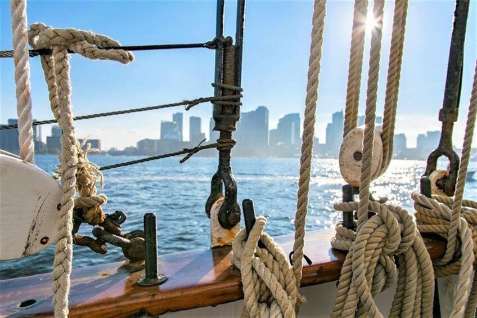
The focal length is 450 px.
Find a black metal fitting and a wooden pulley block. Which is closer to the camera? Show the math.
Black metal fitting: pixel (151, 253), depth ≈ 112.9 cm
Wooden pulley block: pixel (356, 155), depth ≈ 136.3 cm
Comparison: 112.9 < 136.3
Answer: black metal fitting
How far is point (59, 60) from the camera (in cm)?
95.4
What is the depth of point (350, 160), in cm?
138.3
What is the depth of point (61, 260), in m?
0.90
